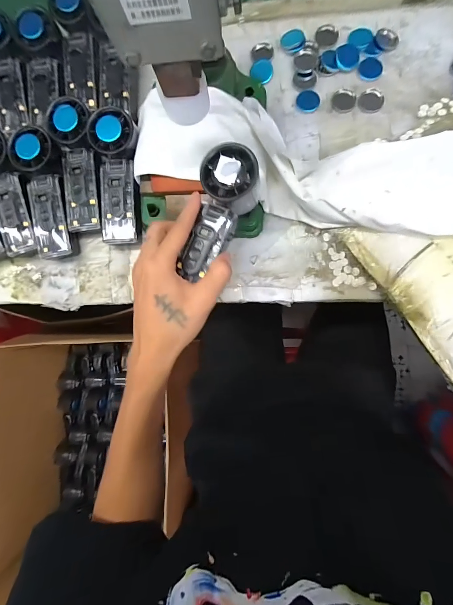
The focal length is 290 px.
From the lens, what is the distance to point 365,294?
34.3 centimetres

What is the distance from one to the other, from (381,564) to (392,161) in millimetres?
491

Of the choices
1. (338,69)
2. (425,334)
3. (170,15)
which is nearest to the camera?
(170,15)

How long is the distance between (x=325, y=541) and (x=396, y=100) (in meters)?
0.587

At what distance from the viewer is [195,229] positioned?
28.3 centimetres

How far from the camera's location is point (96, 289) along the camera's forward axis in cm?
38.5

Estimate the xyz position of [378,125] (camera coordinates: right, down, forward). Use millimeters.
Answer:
(197, -229, 349)

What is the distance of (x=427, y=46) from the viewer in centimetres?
34.6

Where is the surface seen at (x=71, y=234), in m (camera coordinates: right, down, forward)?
(-0.199, -0.088, 0.371)

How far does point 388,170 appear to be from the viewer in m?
0.326

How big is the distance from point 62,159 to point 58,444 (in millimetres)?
957

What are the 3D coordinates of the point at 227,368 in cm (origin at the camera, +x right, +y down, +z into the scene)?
(0.4, 10.5, 47.4)

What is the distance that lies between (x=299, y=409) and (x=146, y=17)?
1.584ft

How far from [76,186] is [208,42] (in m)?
0.253

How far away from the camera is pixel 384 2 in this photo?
1.193ft

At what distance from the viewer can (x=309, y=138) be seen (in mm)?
361

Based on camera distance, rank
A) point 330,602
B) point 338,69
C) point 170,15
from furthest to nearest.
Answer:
point 338,69
point 330,602
point 170,15

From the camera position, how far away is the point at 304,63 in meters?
0.361

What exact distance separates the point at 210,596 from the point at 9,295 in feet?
1.323

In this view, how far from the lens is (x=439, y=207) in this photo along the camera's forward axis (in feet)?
0.974

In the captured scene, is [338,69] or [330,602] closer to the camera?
[330,602]

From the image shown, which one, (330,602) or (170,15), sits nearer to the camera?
(170,15)
